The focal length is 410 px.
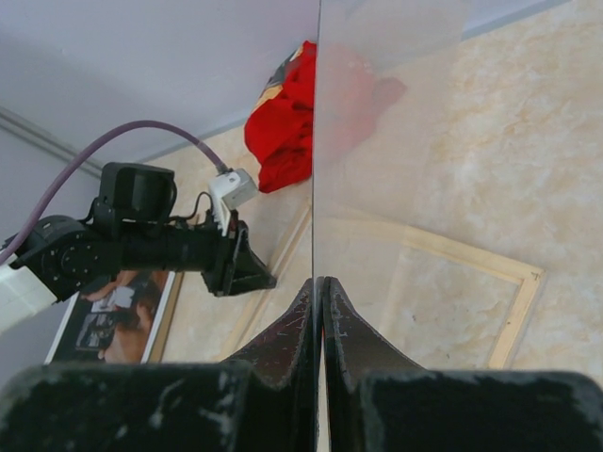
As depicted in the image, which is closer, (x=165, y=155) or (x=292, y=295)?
(x=292, y=295)

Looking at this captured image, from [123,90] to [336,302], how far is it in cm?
81.3

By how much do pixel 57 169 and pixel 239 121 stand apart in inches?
18.53

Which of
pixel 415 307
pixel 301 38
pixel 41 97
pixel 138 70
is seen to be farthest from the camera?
pixel 41 97

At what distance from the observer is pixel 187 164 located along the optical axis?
0.848m

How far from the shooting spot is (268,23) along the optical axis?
2.087ft

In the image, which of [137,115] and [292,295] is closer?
[292,295]

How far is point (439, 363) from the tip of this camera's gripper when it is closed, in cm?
33.3

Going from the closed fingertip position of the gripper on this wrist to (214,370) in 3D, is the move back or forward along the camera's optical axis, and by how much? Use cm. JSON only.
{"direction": "back", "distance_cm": 11.5}

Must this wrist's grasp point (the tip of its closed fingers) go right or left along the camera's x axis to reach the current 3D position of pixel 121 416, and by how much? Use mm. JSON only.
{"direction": "left", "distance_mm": 22}

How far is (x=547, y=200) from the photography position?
1.398 ft

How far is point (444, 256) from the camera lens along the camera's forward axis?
18.39 inches

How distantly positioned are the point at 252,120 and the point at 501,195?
1.233 feet

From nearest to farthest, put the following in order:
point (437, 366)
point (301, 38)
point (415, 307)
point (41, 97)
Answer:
1. point (437, 366)
2. point (415, 307)
3. point (301, 38)
4. point (41, 97)

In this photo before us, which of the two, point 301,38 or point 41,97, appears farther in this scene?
point 41,97

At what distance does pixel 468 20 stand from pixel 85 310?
85.3 centimetres

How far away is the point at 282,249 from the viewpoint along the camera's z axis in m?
0.610

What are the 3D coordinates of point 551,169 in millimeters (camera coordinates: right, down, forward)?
(283, -63, 437)

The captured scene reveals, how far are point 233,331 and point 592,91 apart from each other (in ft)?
1.829

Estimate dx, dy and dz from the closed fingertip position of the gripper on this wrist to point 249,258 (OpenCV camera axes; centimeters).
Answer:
(-7.5, 2.1, 38.9)

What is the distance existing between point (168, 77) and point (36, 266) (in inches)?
18.46

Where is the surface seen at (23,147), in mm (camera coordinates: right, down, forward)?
(-590, -167, 910)

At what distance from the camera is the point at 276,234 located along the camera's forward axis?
629 mm

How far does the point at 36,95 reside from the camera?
0.826 metres

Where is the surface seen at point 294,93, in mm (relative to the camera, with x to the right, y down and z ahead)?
(-9, -198, 615)

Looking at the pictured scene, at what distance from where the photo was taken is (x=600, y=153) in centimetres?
41.4

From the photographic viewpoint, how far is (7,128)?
879 mm
